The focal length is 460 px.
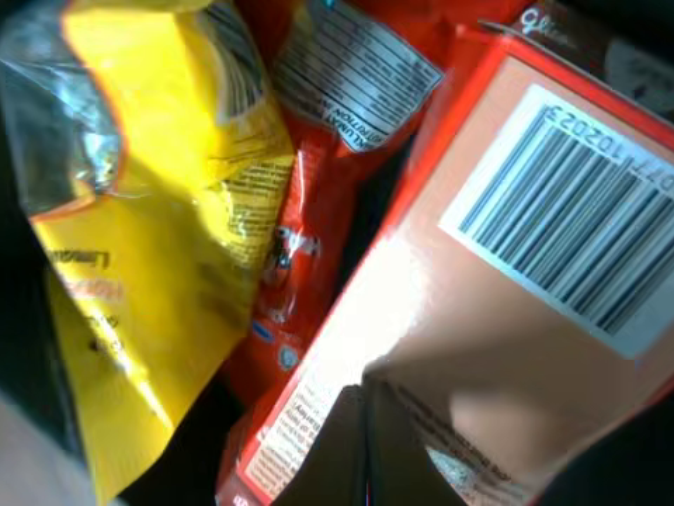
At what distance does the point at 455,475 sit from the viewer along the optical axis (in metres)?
0.094

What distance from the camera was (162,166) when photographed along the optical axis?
0.402 feet

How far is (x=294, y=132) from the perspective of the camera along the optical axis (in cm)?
12.6

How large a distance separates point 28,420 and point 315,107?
12.5cm

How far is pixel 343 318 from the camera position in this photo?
0.097 meters

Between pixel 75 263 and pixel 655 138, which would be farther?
pixel 75 263

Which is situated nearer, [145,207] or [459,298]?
[459,298]

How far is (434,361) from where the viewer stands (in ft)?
0.298

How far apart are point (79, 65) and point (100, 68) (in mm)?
19

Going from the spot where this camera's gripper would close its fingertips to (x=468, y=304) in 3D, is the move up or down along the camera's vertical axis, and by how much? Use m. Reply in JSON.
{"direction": "up", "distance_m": 0.025}

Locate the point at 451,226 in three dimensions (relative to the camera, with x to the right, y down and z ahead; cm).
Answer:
(2.2, -0.5, 8.5)

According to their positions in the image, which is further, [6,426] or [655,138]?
[6,426]

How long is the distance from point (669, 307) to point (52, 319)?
18.9 centimetres

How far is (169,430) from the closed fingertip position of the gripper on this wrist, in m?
0.056

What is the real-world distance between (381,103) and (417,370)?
0.069 meters

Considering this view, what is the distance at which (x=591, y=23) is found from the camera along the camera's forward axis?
110 millimetres

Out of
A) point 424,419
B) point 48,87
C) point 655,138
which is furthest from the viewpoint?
point 48,87

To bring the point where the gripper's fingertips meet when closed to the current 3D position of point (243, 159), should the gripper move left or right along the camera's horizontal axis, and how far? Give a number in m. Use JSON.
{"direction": "left", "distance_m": 0.027}

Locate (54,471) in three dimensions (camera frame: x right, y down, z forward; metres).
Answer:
(-0.169, 0.131, 0.280)

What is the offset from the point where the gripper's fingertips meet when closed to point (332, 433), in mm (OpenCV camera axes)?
(-6, -5, -21)

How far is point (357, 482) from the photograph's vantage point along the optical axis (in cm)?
6.1

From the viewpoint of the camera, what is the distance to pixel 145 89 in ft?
0.317

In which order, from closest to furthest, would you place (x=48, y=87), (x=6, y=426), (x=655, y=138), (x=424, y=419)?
(x=655, y=138) → (x=424, y=419) → (x=48, y=87) → (x=6, y=426)

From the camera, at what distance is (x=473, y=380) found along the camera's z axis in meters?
0.088

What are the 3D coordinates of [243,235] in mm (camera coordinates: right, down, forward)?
(-27, -5, 134)

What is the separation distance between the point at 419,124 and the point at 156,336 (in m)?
0.092

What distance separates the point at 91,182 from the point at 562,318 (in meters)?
0.120
